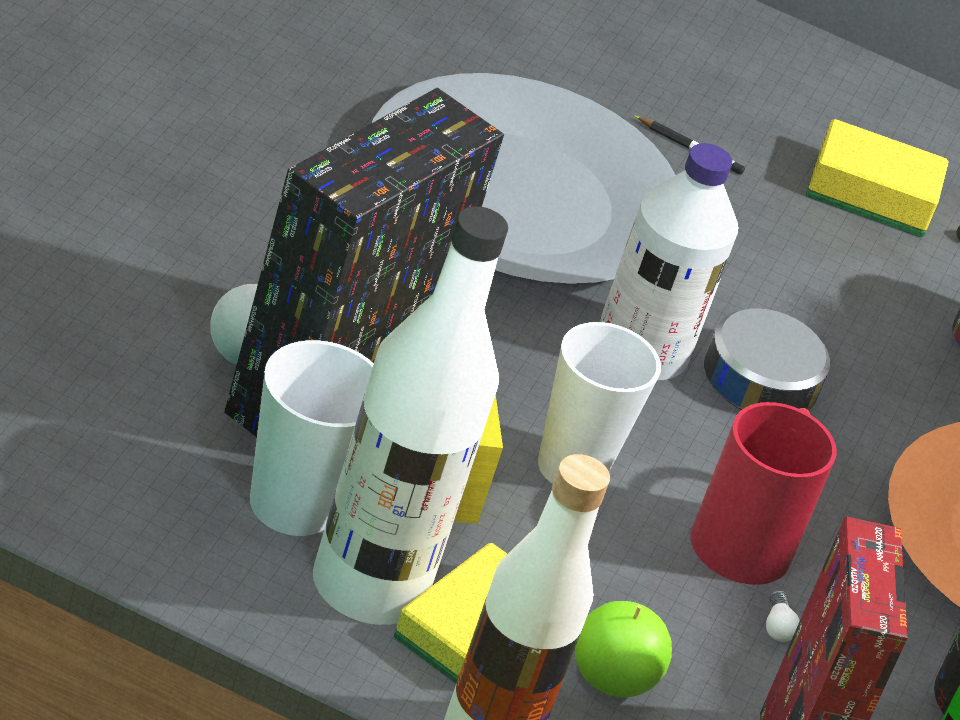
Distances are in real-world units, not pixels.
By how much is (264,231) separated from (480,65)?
29.7cm

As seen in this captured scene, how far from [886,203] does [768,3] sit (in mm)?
275

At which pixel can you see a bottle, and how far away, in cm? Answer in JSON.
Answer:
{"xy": [535, 606], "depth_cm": 199.0}

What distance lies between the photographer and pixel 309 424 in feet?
6.956

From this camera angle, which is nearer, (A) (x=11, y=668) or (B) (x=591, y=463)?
(B) (x=591, y=463)

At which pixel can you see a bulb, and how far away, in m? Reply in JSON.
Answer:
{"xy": [781, 618], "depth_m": 2.220}

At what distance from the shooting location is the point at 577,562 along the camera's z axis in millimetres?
1985

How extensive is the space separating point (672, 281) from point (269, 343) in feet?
0.990

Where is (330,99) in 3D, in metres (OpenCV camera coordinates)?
(-0.112, -0.195, 2.557)

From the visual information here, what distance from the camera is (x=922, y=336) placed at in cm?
251.5

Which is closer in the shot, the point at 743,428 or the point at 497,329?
the point at 743,428

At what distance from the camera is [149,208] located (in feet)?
7.905

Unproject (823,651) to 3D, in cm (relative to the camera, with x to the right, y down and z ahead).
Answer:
(20.5, 17.4, 204.4)

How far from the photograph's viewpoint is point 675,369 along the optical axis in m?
2.404

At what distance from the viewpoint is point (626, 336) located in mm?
2272

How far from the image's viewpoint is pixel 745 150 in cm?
263.7

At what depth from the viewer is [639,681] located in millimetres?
2129

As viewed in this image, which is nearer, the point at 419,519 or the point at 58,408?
the point at 419,519

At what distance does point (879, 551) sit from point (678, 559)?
9.71 inches
